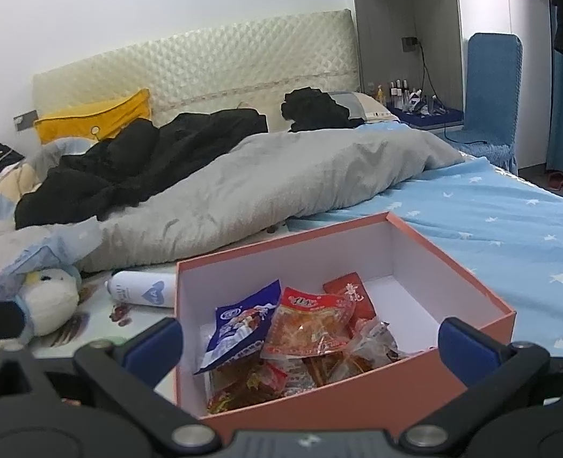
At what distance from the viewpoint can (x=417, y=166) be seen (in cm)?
97.6

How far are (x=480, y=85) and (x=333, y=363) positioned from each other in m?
1.80

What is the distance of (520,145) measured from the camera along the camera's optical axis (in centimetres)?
208.1

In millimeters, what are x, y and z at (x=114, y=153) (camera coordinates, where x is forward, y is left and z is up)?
(1039, 471, 208)

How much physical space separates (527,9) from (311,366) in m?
2.34

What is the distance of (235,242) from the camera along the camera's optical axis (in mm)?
839

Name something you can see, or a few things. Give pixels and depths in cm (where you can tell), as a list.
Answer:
- orange-red packet (311,324): 49.7 cm
- pink open box (482,318)
- plush penguin (50,297): 61.2 cm
- white spray bottle (144,289): 66.4 cm
- blue packet (241,324)

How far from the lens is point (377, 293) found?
0.62 meters

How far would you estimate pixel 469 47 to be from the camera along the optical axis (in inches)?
67.38

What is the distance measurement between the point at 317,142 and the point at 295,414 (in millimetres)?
848

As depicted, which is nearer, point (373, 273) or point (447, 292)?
point (447, 292)

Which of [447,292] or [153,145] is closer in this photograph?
[447,292]

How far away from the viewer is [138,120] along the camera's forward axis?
3.693 ft

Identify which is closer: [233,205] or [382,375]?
[382,375]

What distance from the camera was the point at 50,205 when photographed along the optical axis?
3.026 feet

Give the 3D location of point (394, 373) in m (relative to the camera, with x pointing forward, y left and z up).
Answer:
(0.324, -0.097, -0.127)

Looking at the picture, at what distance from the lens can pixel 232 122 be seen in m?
1.13

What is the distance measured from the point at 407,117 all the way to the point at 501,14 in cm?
83.1
